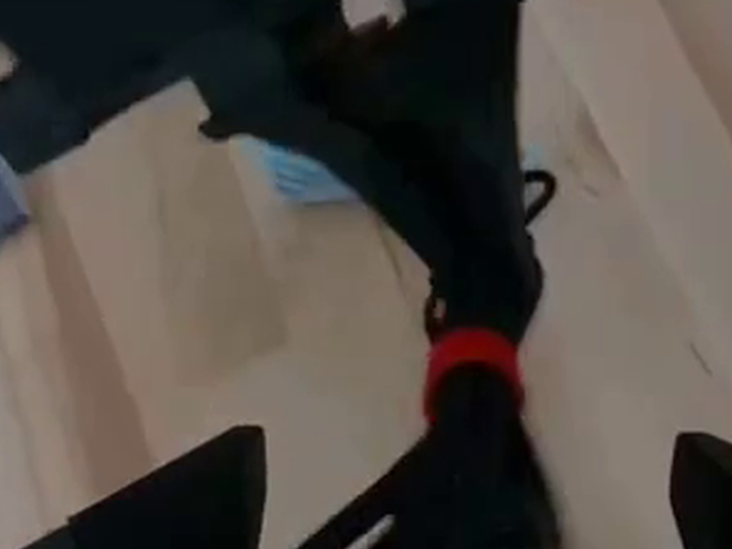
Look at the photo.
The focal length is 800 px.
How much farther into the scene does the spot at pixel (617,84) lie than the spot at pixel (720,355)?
0.047 meters
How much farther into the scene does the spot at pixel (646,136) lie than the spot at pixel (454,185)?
0.124 meters
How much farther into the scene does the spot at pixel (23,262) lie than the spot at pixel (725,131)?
0.059 meters
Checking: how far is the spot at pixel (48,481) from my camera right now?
0.312 meters
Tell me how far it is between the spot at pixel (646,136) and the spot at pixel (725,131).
0.028 meters
